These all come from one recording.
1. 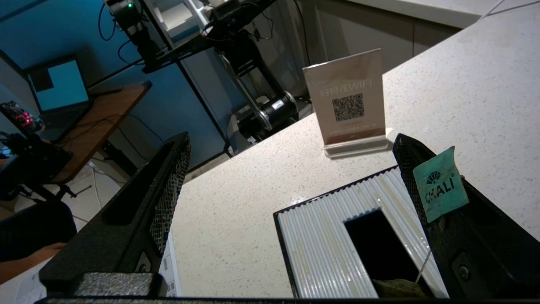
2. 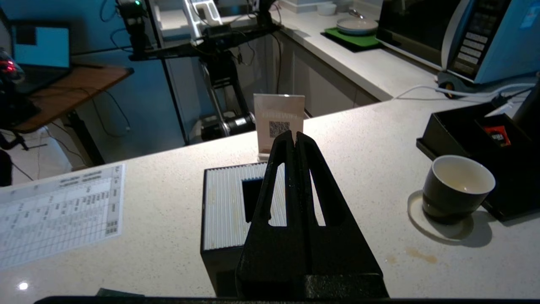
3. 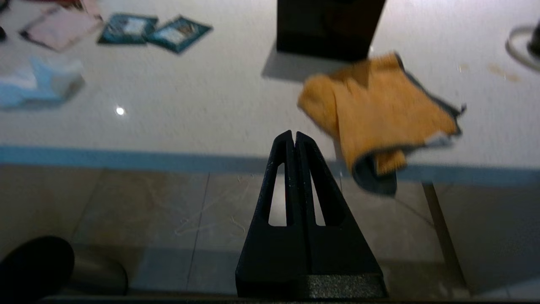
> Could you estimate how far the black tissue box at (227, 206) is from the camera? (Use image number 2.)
Along the camera's viewing axis, the black tissue box at (227, 206) is 13.2 inches out.
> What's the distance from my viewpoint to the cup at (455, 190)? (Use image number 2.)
The depth of the cup at (455, 190) is 16.4 inches.
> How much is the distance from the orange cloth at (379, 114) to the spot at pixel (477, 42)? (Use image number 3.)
The vector from the orange cloth at (379, 114) to the spot at pixel (477, 42) has a length of 9.7 inches.
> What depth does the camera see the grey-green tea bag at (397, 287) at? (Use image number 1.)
The picture puts the grey-green tea bag at (397, 287) at a depth of 6.7 inches.
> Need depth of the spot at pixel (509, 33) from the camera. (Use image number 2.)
In camera coordinates, the spot at pixel (509, 33) has a depth of 28.9 inches.
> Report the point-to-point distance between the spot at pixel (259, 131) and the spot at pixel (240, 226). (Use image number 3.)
Taking depth into account, the spot at pixel (259, 131) and the spot at pixel (240, 226) are 32.9 inches apart.
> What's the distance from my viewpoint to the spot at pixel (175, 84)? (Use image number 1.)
Looking through the camera, the spot at pixel (175, 84) is about 63.4 inches away.
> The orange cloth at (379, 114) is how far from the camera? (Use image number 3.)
The orange cloth at (379, 114) sits 12.2 inches from the camera.
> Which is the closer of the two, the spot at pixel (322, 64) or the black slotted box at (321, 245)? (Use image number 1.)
Depth-wise, of the spot at pixel (322, 64) and the black slotted box at (321, 245), the nearer is the black slotted box at (321, 245).
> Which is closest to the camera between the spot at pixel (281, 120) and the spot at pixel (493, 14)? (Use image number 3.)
When the spot at pixel (281, 120) and the spot at pixel (493, 14) are compared by distance to the camera, the closer is the spot at pixel (281, 120).
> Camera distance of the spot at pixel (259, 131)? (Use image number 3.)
The spot at pixel (259, 131) has a depth from the camera of 12.1 inches.
